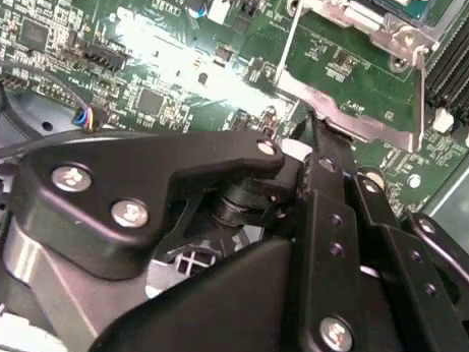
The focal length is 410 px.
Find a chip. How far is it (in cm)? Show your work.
Position in the image: (34, 36)
Endpoints: (30, 48), (37, 22)
Size in pixels = √((37 - 30)² + (48 - 22)²) = 27 px
Real size ≈ 1.3 cm
Depth = focal length × real size / size in pixels = 410 × 1.3 / 27 = 19.7 cm
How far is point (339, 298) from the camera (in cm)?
7.0
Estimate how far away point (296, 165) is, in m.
0.13
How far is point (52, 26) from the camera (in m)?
0.18
